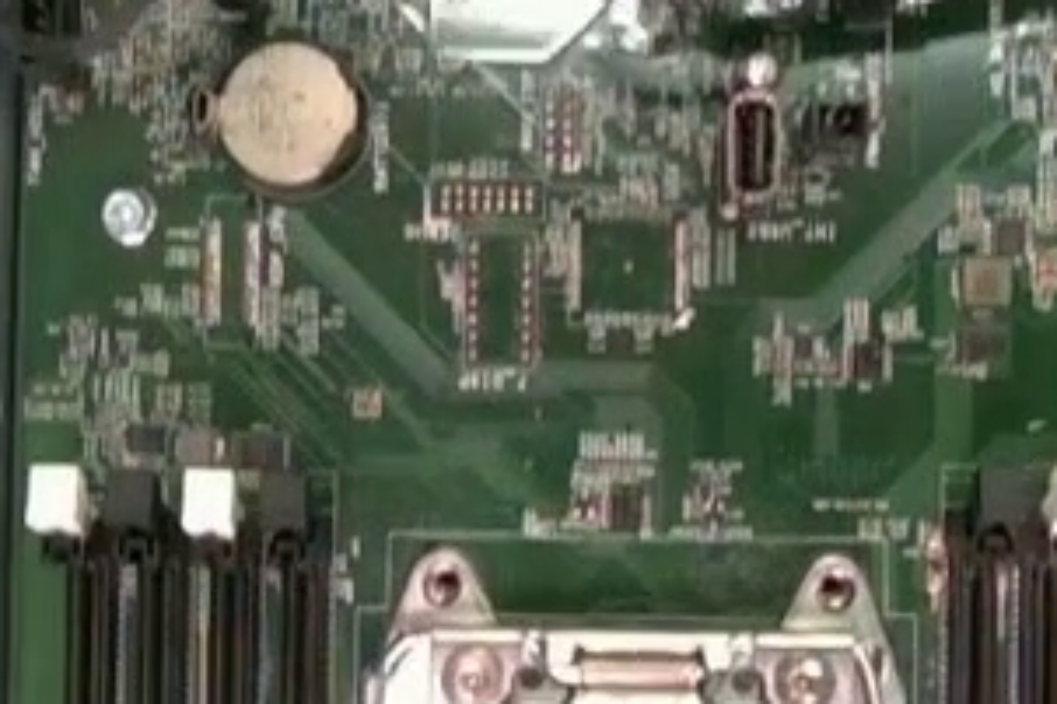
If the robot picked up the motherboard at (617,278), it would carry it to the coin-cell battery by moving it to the left in the frame.
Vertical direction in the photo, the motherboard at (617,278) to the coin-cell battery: up.
